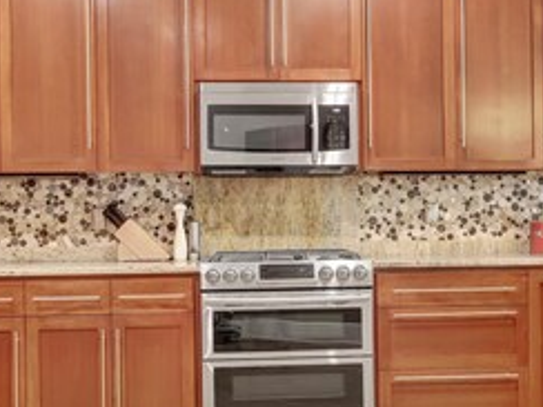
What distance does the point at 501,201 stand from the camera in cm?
371

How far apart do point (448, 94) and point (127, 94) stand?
1.59m

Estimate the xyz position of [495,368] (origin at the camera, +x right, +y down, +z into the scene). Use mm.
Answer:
(1032, 761, 3009)

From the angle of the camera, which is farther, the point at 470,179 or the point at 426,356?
the point at 470,179

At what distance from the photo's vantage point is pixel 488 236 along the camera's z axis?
369 centimetres

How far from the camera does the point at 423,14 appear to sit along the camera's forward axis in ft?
11.0

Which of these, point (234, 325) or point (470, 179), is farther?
point (470, 179)

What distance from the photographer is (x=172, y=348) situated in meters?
2.94

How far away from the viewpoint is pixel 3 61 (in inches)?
127

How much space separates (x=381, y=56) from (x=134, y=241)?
1.56m

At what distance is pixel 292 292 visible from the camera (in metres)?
2.95

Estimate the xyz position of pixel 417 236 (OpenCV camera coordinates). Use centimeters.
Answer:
(81, 19, 368)

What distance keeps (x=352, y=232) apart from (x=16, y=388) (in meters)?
1.84

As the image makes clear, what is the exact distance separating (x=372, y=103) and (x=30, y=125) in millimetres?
1672

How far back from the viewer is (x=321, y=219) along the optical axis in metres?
3.62

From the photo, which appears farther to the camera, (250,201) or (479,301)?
(250,201)

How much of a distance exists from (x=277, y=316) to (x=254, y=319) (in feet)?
0.33

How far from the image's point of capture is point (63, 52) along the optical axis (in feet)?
10.7

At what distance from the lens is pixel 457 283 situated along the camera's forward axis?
303 centimetres

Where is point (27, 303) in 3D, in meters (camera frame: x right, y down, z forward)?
(-1.06, 0.44, 2.91)

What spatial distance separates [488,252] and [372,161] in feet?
2.94
